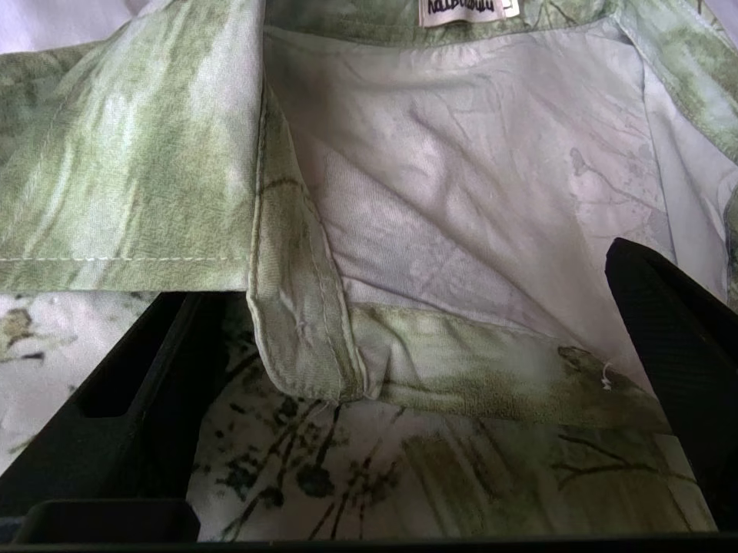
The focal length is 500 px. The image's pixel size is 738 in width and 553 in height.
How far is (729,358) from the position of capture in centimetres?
9.0

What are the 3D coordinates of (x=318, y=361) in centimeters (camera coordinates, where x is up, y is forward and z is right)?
(-2.0, 11.8, -1.2)

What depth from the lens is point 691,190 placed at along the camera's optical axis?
21.1 cm

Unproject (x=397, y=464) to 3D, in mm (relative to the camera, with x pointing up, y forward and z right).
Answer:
(-46, 122, 7)

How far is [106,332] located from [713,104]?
0.246 metres

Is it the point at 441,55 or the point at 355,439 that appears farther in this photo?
the point at 441,55

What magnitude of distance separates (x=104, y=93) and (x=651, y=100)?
217mm

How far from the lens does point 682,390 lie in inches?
3.93

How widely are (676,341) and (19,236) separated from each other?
13.9cm

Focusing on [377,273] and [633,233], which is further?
[633,233]

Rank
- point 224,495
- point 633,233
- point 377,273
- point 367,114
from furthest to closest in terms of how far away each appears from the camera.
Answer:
point 633,233, point 367,114, point 377,273, point 224,495

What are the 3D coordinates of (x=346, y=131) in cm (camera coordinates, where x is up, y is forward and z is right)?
(4.4, 15.4, -0.7)

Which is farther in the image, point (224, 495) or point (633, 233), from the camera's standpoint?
point (633, 233)

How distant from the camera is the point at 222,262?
106 millimetres

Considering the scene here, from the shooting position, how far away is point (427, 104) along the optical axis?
0.569 feet

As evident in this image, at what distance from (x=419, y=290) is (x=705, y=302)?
0.222 feet

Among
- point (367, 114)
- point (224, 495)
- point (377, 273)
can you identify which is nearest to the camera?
point (224, 495)

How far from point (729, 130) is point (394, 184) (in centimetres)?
16.4

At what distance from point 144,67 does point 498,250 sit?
111 mm

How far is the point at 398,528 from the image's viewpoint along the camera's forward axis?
0.115 meters

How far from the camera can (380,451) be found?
122mm

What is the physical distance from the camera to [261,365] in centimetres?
11.9

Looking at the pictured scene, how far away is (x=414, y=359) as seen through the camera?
0.438ft
